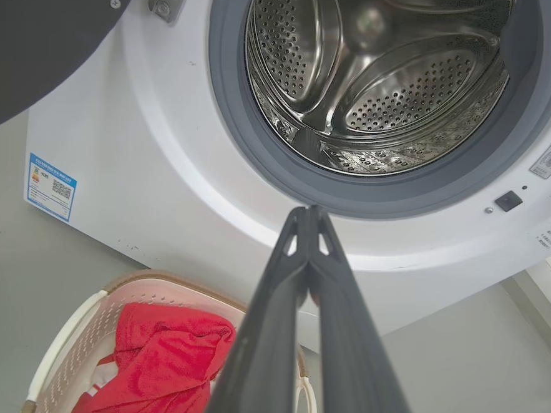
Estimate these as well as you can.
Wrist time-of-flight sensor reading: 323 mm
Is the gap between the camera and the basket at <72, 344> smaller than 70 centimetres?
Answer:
Yes.
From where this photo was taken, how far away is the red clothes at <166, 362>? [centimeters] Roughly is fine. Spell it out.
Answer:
Thirty-nine centimetres.
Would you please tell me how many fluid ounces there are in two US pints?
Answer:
There are 32 US fluid ounces in two US pints.
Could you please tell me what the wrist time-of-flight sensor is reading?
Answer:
The wrist time-of-flight sensor is reading 323 mm.
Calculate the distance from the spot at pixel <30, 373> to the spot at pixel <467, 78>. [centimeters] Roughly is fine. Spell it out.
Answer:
Ninety centimetres.
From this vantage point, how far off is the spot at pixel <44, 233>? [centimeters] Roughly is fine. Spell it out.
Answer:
Fifty-four centimetres.
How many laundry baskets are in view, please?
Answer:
One
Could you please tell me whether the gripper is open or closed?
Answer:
Closed
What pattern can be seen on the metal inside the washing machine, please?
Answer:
Small round holes
